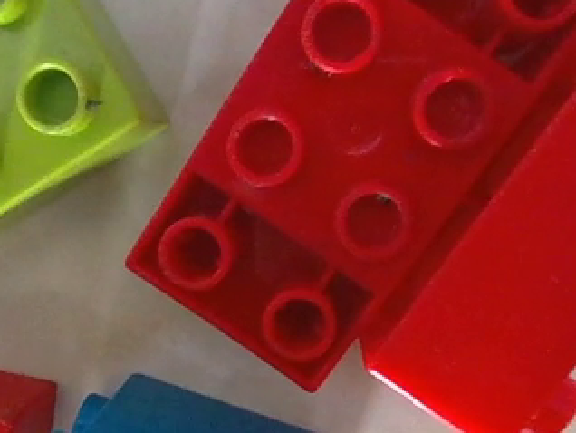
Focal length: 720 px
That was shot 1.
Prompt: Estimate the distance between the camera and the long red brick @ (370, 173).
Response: ~91 mm

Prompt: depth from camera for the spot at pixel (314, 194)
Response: ~91 mm

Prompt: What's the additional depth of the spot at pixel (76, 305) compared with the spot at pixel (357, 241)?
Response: ~24 mm

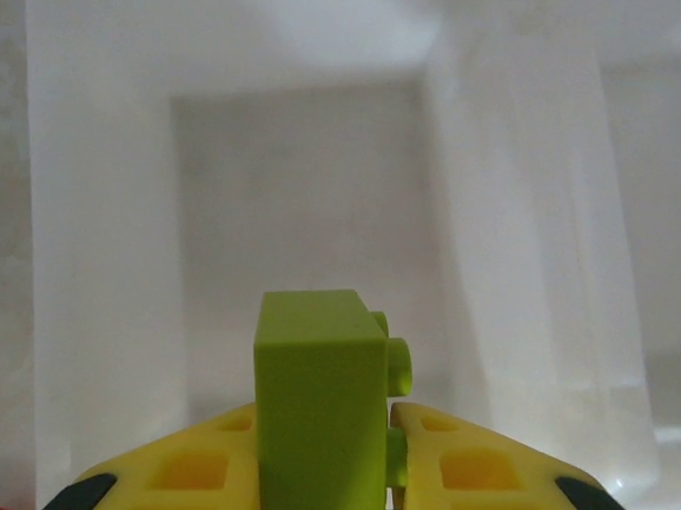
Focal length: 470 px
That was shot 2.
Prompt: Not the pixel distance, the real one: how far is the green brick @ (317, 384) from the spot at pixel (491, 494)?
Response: ~27 mm

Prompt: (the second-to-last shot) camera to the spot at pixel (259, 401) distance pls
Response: ~115 mm

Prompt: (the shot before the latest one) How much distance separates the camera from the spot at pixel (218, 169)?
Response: ~92 mm

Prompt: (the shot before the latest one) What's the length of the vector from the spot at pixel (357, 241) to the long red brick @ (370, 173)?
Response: ~9 mm

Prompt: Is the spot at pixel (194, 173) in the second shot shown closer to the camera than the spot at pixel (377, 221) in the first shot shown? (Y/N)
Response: N

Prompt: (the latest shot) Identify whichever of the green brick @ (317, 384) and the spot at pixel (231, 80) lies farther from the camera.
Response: the spot at pixel (231, 80)

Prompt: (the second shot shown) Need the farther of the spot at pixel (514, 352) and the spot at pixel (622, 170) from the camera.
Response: the spot at pixel (622, 170)

